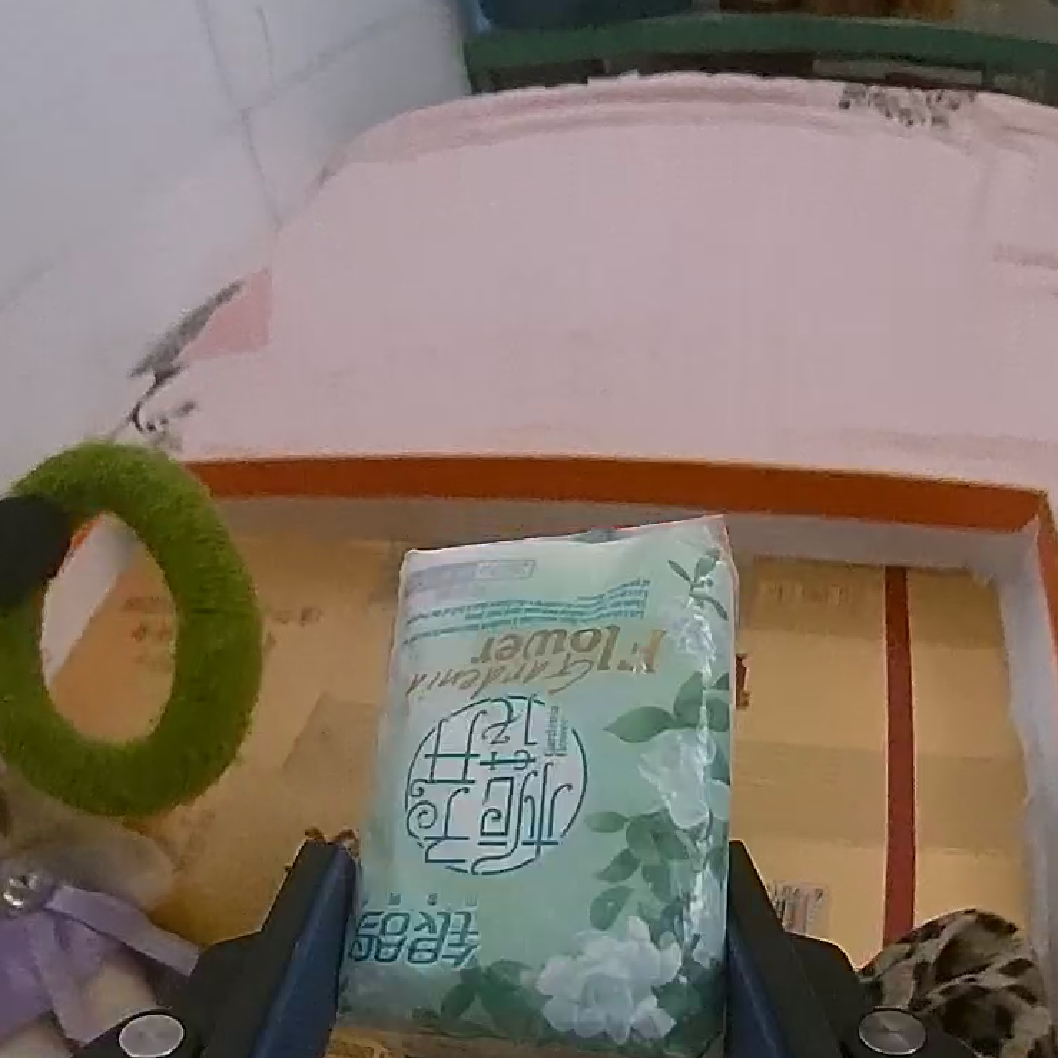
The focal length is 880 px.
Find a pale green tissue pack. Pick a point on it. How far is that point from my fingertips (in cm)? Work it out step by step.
Where the fingertips would meet: at (536, 876), depth ≈ 12.9 cm
Pale green tissue pack: at (541, 911), depth ≈ 9.9 cm
Ahead = object depth - fingertip depth = 9.9 - 12.9 = -3.0 cm
Right of the fingertips ≈ 0.0 cm
Down from the fingertips ≈ -0.4 cm
Total distance = √(ahead² + right² + down²) = √((-3.0)² + 0.0² + (-0.4)²) = 3.0 cm
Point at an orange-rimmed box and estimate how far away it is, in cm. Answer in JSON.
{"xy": [915, 697], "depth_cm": 19.8}
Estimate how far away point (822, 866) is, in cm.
17.5
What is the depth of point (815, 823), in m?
0.182
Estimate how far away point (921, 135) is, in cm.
43.5
